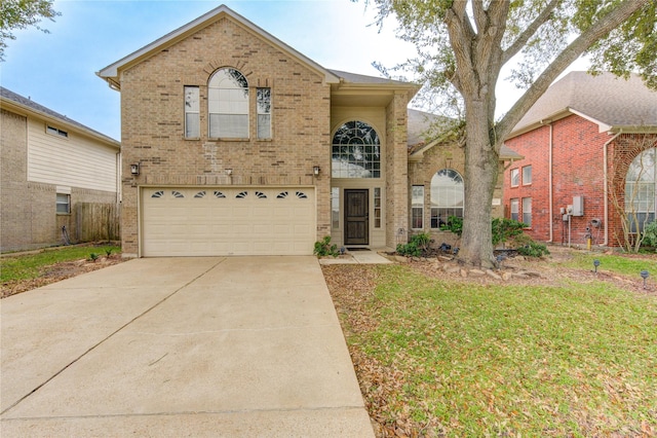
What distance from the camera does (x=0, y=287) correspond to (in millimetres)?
5449

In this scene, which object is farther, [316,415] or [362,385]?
[362,385]

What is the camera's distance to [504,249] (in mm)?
9648

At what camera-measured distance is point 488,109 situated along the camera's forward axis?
698 centimetres

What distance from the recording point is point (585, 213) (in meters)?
10.7

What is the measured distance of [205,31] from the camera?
8523 mm

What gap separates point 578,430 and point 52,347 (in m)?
4.85

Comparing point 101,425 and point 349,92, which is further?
point 349,92

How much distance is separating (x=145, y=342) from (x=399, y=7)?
8.47m

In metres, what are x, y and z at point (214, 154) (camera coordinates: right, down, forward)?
(-3.43, -1.92, 8.59)

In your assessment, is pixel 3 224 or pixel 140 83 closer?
pixel 140 83

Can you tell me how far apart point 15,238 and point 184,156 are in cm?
762

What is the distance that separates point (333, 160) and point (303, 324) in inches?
298

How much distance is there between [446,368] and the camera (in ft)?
8.70

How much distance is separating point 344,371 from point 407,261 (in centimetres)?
574

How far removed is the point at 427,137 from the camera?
885 centimetres

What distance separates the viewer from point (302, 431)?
1.93 metres

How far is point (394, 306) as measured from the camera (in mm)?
4328

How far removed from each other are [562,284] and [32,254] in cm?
1493

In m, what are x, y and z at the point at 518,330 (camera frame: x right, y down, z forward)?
(2.31, 1.35, 3.48)

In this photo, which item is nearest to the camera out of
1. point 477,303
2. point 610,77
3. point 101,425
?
point 101,425

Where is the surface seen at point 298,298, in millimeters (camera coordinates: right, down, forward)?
(-503, 1321, 4758)

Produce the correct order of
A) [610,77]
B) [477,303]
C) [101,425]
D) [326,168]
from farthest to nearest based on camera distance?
[610,77]
[326,168]
[477,303]
[101,425]
